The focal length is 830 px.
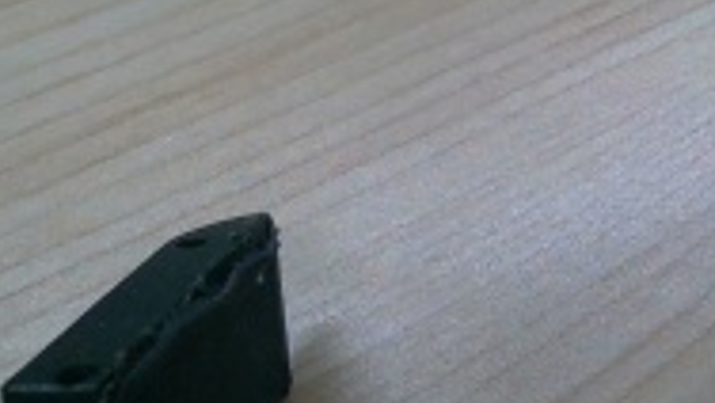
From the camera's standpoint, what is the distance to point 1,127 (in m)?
0.133

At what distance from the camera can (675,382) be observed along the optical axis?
0.316 feet

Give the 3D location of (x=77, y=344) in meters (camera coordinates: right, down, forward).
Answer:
(-0.022, 0.012, 0.072)

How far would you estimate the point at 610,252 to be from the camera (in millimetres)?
106

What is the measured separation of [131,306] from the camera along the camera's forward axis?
77 mm

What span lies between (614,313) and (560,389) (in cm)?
1.2

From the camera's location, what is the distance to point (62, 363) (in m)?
0.069

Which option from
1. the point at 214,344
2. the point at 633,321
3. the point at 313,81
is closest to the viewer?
the point at 214,344

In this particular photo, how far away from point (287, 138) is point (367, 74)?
1.6 centimetres

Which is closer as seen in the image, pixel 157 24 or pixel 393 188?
pixel 393 188

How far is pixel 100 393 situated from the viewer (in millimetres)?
66

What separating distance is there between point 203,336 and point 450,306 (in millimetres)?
39

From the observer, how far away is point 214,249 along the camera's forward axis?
8.6cm

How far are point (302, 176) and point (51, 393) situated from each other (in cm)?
5.9

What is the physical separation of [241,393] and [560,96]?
64 millimetres

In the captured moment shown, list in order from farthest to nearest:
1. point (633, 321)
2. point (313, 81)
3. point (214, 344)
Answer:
point (313, 81) > point (633, 321) > point (214, 344)

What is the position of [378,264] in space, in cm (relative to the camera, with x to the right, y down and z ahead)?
(0.3, 0.8, 11.1)

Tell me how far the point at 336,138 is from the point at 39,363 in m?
0.061

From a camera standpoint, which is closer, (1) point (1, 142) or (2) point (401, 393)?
(2) point (401, 393)

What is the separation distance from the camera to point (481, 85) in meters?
0.123

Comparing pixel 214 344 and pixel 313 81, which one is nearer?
pixel 214 344

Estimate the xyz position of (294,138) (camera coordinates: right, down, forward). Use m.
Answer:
(-0.008, -0.009, 0.124)

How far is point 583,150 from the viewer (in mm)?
115
